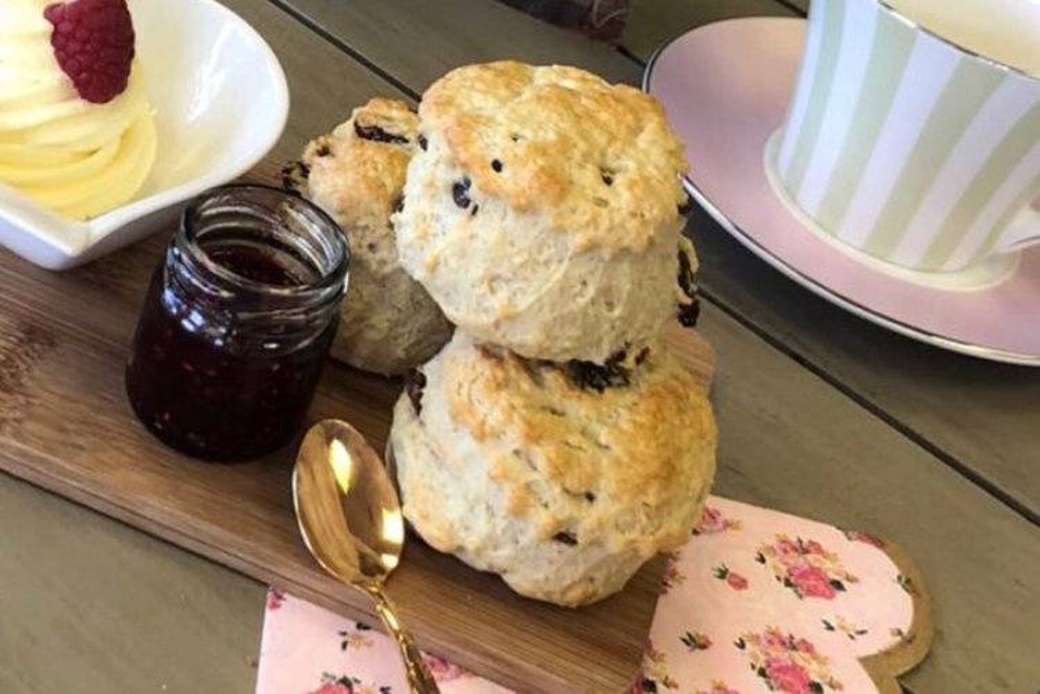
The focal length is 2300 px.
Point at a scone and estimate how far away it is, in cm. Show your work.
Location: (552, 467)
Edge pixels: (394, 453), (710, 478)
Apparent size = √((710 - 394)² + (478 - 453)²) = 317 px
True size ≈ 6.6 cm
Depth = focal length · true size / apparent size = 2300 · 6.6 / 317 = 47.9 cm
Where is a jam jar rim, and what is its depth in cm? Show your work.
Location: (253, 285)
Edge pixels: (180, 221), (348, 269)
Apparent size = √((348 - 180)² + (269 - 221)²) = 175 px
True size ≈ 3.6 cm
Depth = focal length · true size / apparent size = 2300 · 3.6 / 175 = 47.3 cm
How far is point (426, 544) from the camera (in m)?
0.491
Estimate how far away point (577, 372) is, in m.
0.483
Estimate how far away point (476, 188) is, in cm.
46.7
